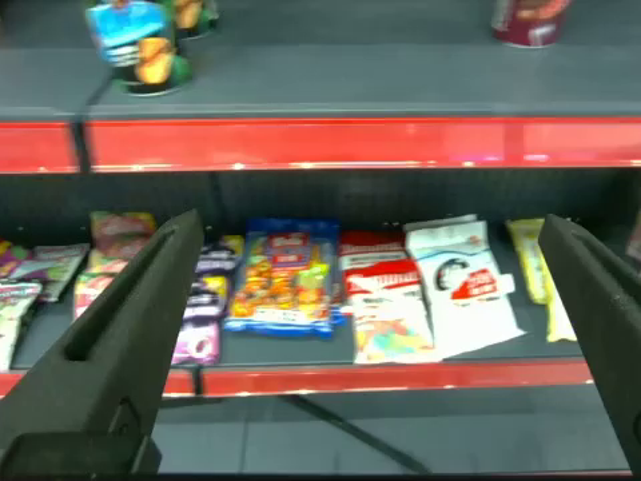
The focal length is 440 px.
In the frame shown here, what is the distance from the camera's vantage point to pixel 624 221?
81.3cm

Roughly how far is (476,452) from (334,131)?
0.86 metres

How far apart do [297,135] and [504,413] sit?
0.90 metres

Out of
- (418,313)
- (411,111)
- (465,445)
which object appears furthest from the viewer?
(465,445)

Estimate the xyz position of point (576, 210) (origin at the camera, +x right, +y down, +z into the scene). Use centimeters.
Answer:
(49.0, -5.7, 81.6)

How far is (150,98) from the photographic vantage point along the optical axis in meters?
0.37

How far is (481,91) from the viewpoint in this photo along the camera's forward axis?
1.224 ft

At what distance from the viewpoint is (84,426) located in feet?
0.22

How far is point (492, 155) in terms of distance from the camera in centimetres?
35.4

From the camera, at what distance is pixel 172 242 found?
11.3cm

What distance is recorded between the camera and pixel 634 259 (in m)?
0.76

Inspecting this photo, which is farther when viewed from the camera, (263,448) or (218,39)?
(263,448)

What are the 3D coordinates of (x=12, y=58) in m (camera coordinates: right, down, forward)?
(-0.299, -0.177, 0.445)

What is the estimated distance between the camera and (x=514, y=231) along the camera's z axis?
0.81 m

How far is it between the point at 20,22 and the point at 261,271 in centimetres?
43.5

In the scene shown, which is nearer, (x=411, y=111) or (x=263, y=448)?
(x=411, y=111)

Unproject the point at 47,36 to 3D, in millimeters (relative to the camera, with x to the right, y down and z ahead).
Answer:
(-289, -216, 484)

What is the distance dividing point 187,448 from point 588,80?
0.96m

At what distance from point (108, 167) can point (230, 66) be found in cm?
14.7

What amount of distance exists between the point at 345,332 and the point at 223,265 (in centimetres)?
23.7

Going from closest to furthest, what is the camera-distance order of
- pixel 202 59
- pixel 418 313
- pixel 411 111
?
1. pixel 411 111
2. pixel 202 59
3. pixel 418 313

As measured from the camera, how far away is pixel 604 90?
0.37m

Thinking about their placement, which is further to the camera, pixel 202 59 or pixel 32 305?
pixel 32 305
